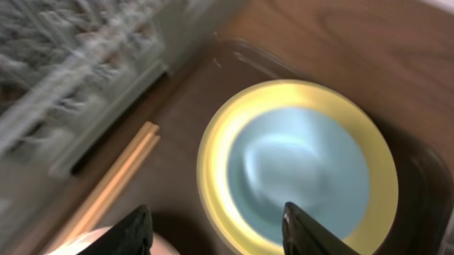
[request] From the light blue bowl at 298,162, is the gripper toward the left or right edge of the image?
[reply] Left.
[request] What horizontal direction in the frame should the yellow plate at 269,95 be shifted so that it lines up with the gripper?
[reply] Left.
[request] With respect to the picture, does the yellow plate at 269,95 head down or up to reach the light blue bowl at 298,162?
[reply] Down.
